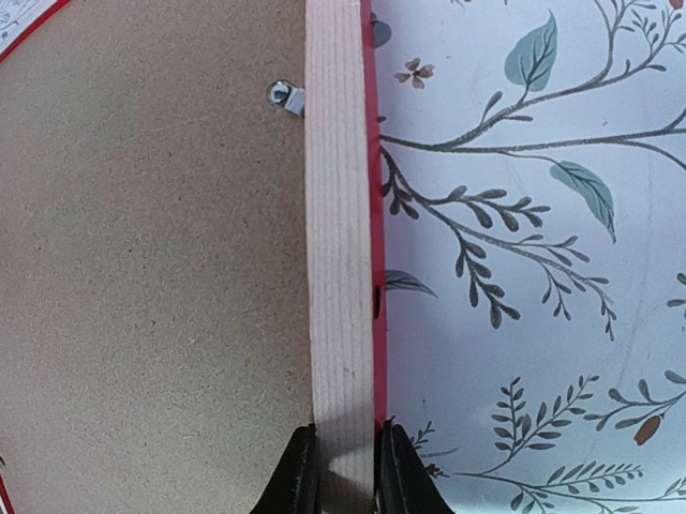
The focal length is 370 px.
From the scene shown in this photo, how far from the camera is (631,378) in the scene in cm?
8.1

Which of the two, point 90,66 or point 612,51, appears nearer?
point 612,51

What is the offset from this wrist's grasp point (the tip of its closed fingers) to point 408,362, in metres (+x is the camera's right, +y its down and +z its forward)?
(0.017, -0.022, 0.007)

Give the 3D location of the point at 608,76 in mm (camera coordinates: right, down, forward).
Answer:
(81, -55, 83)

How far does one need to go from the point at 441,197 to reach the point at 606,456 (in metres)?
0.098

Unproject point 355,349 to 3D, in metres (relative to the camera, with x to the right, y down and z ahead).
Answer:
(0.002, 0.022, 0.085)

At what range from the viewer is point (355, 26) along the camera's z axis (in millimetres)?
88

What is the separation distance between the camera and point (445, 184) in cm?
9.8

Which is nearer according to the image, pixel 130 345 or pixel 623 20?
pixel 623 20

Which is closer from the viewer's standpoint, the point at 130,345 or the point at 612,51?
the point at 612,51

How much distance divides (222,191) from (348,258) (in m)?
0.051

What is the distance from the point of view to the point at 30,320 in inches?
5.45

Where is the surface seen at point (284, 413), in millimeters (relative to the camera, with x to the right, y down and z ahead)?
(-19, 49, 105)

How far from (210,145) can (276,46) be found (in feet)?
0.131

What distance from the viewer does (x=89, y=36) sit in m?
0.132

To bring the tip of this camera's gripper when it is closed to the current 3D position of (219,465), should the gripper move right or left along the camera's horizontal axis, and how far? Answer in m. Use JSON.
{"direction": "left", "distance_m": 0.047}

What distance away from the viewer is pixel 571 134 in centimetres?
8.7

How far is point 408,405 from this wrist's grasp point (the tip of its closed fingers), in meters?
0.020

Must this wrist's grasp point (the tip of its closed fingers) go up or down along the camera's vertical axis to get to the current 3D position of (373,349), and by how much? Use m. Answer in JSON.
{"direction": "up", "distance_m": 0.030}

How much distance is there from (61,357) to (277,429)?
116mm

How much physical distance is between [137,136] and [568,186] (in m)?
0.148

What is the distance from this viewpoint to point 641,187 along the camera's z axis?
81mm

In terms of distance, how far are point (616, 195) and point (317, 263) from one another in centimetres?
8.6

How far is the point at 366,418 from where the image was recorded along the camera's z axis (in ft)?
0.275

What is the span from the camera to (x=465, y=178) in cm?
9.6
